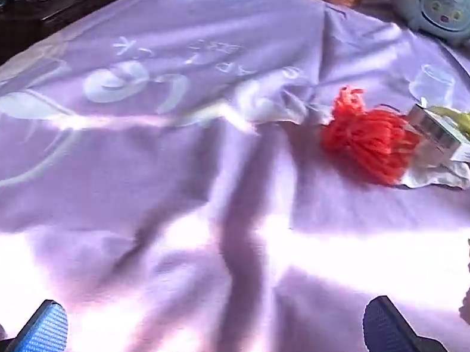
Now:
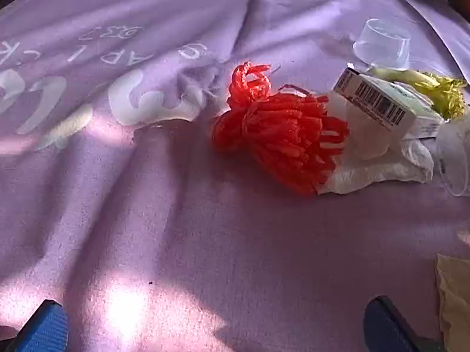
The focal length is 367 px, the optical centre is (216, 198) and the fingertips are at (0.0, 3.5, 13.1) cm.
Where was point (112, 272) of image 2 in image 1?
[263, 217]
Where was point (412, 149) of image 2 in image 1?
[457, 166]
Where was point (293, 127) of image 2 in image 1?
[387, 133]
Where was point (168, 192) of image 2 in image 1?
[292, 171]
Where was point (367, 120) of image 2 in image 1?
[426, 142]
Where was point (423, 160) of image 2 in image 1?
[465, 174]
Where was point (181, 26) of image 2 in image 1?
[275, 51]
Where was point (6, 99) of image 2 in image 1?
[135, 83]
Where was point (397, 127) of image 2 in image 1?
[448, 150]
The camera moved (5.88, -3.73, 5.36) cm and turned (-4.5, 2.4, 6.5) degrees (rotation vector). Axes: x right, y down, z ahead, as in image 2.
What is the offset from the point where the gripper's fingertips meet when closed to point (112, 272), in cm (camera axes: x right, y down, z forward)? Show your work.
In image 1: (263, 217)
Lens distortion: small
With the camera's turn undone = (263, 217) rotated by (4.5, -2.4, -6.5) degrees = (248, 184)
Parallax in x = 248 - 112 = 136 px
Pixels from centre = 248 - 216 = 32 px
Depth = (focal length · move right - pixels from centre · move ahead) / parallax = (367 · 5.88 - 32 · 5.36) / 136 = (2157.96 - 171.52) / 136 = 1986.44 / 136 = 14.6 cm
Right of the camera ≈ -4.3 cm
Down from the camera ≈ 3.1 cm
From the fingertips = (right, down, depth) - fingertips = (-4.3, 3.1, 14.6) - (0.0, 3.5, 13.1) = (-4.3, -0.4, 1.5) cm
Is that point where the fingertips would close? no
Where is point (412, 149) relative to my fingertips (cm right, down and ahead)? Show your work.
In image 1: (457, 166)
Lens distortion: too large to triangulate
Depth ≈ 18.0 cm
Right of the camera ≈ 10.8 cm
Down from the camera ≈ -2.7 cm
From the fingertips = (right, down, depth) - fingertips = (10.8, -2.7, 18.0) - (0.0, 3.5, 13.1) = (10.8, -6.2, 4.9) cm
Is that point where the fingertips would close? no
